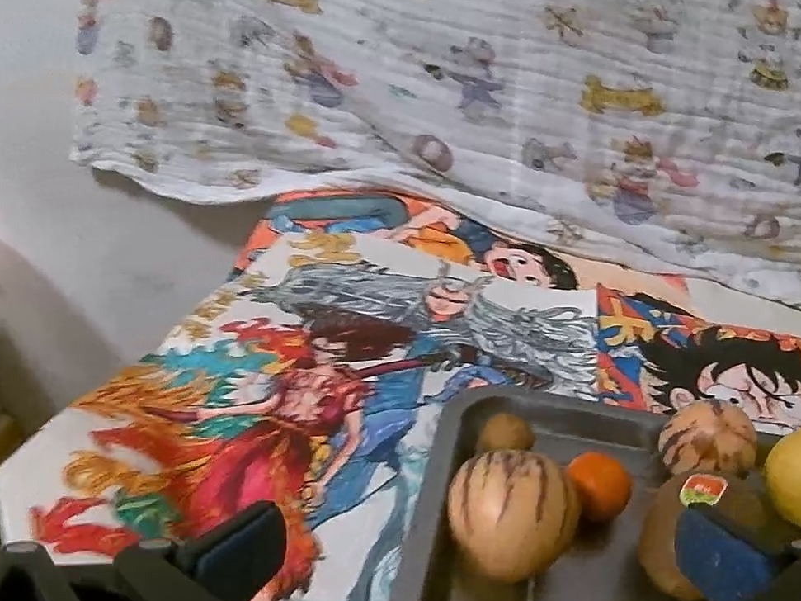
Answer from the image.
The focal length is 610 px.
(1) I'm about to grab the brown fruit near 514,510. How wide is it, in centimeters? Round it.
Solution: 5cm wide.
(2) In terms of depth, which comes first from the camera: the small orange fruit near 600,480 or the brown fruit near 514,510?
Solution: The brown fruit is nearer.
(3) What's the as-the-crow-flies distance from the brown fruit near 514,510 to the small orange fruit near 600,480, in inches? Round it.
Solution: Roughly 3in in a straight line.
